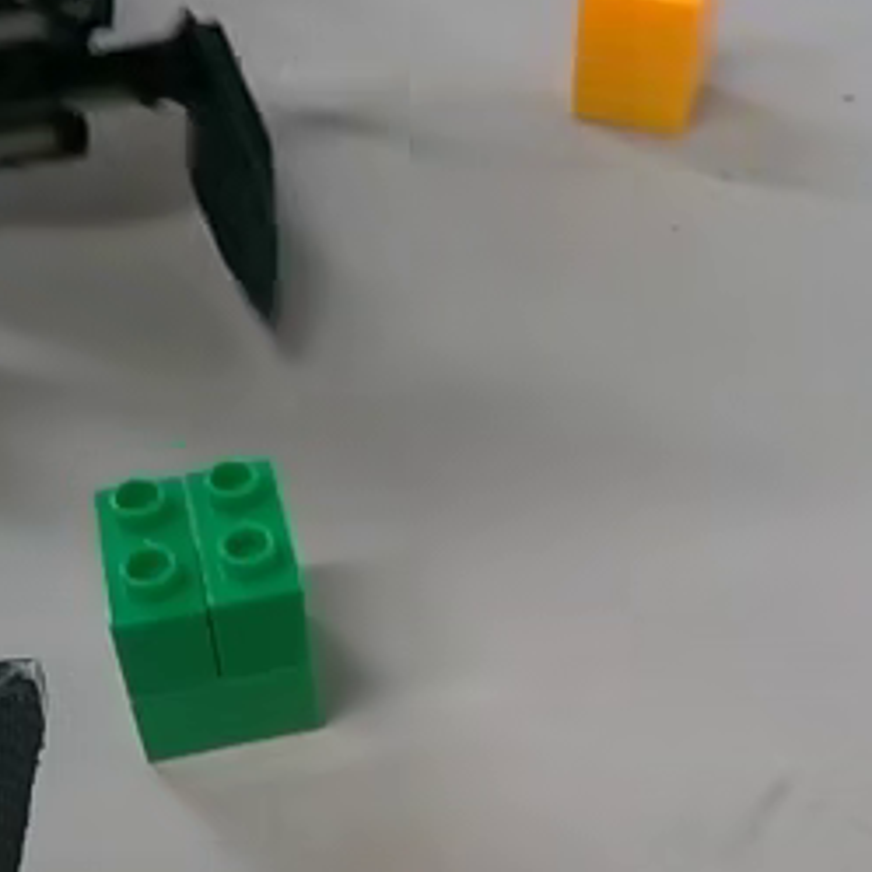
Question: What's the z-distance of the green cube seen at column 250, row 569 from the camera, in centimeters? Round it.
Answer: 21 cm

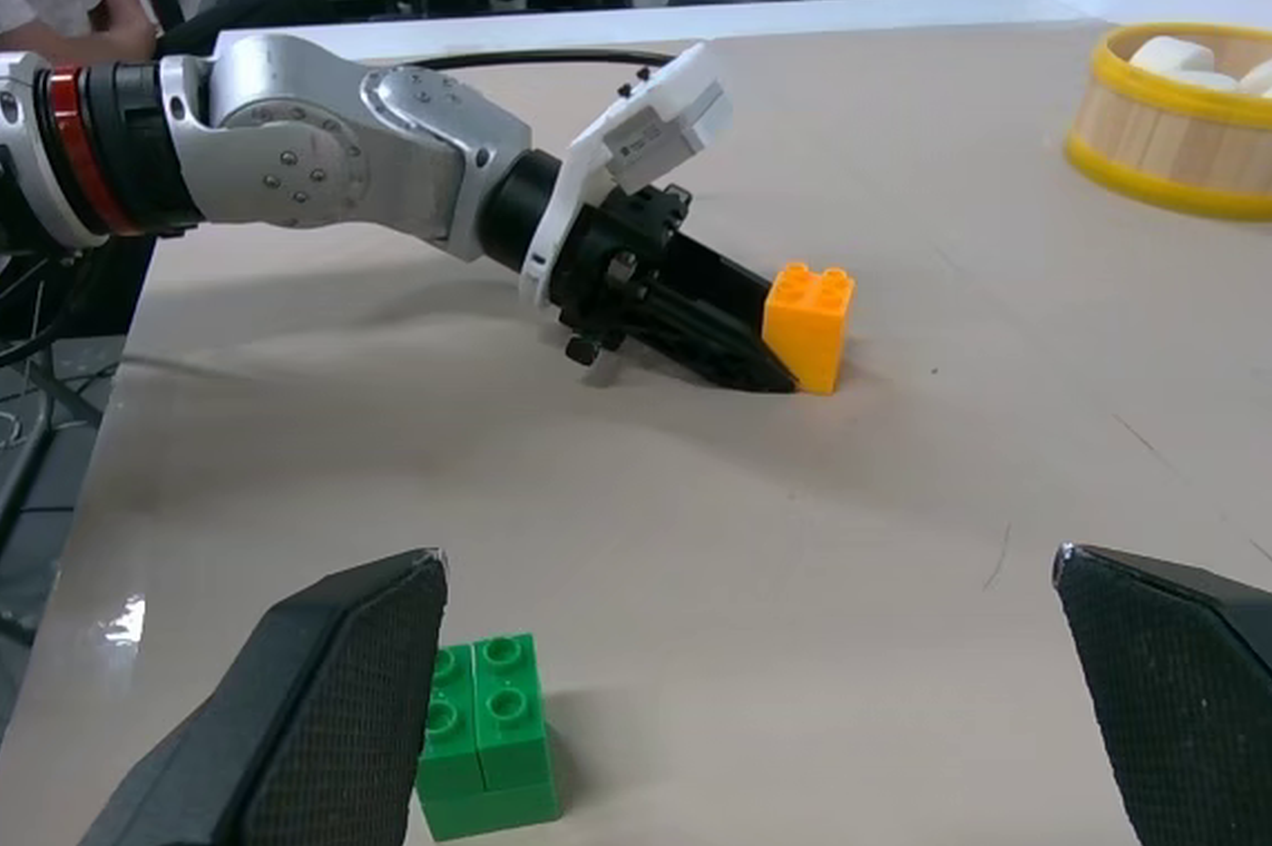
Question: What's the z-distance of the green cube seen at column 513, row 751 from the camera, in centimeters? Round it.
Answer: 20 cm

